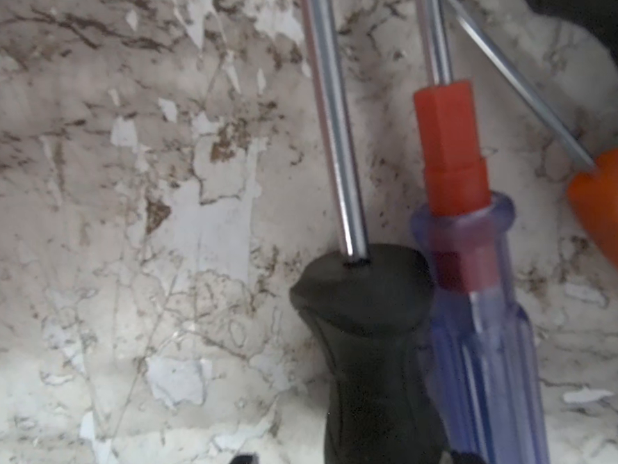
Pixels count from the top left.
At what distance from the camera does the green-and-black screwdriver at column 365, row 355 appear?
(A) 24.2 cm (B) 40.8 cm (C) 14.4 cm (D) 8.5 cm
D
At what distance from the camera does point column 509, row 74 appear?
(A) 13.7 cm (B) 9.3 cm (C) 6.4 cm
B
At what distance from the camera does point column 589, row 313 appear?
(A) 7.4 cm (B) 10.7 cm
B
